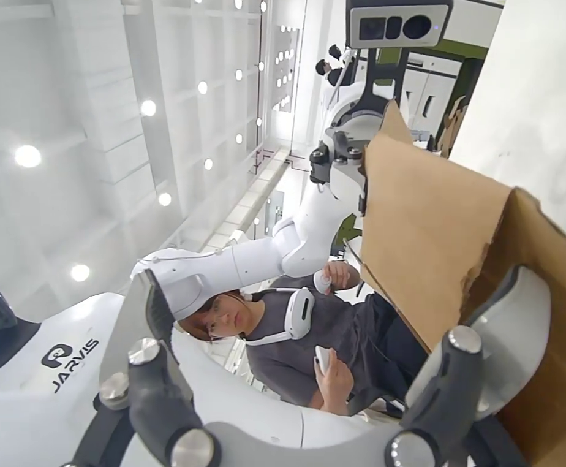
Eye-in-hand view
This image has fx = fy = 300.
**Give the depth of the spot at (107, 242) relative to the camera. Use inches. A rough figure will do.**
The camera is 172 inches from the spot at (107, 242).

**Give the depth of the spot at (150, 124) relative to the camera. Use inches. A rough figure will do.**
The camera is 182 inches from the spot at (150, 124).

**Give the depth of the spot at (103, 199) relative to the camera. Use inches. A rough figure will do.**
The camera is 171 inches from the spot at (103, 199).

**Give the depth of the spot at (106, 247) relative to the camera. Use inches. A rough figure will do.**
The camera is 172 inches from the spot at (106, 247).

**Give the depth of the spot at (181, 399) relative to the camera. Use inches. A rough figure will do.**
The camera is 3 inches from the spot at (181, 399).

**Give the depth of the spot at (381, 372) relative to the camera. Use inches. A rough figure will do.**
The camera is 31 inches from the spot at (381, 372).

